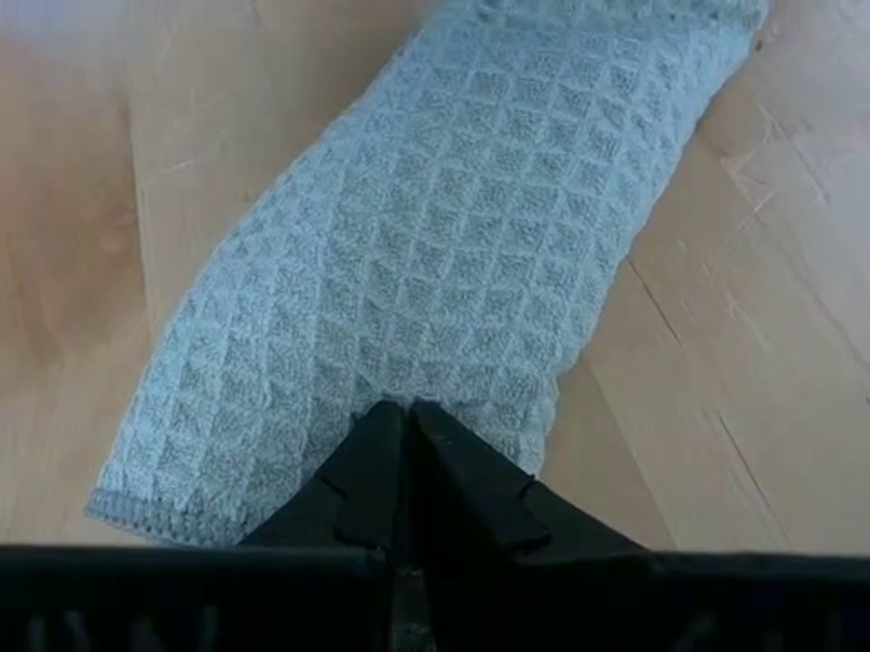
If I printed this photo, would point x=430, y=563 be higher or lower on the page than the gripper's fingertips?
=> In the photo, point x=430, y=563 appears lower than the gripper's fingertips.
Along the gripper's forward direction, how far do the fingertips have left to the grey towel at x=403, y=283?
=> 0.015 m more.
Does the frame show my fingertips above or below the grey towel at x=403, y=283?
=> In the frame, the fingertips are below the grey towel at x=403, y=283.
